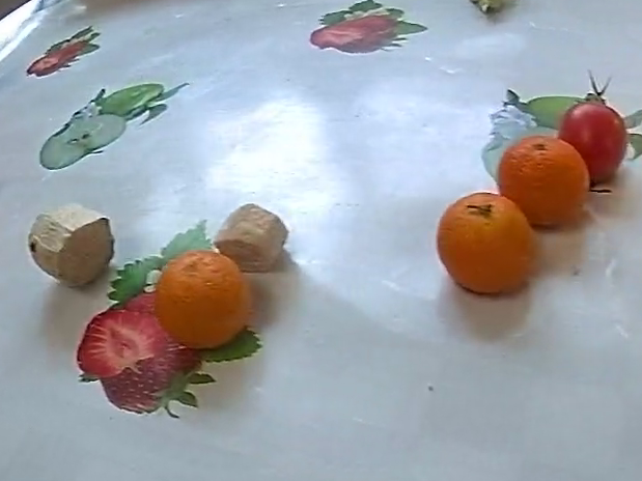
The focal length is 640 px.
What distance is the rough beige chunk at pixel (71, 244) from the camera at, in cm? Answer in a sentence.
The rough beige chunk at pixel (71, 244) sits 25.1 cm from the camera.

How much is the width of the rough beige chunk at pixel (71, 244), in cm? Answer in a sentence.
The rough beige chunk at pixel (71, 244) has a width of 3.7 cm.

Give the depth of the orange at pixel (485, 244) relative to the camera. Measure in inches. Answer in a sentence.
The z-distance from the camera to the orange at pixel (485, 244) is 7.8 in.

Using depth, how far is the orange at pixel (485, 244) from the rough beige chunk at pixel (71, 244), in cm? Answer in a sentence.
The distance of the orange at pixel (485, 244) from the rough beige chunk at pixel (71, 244) is about 15.9 cm.

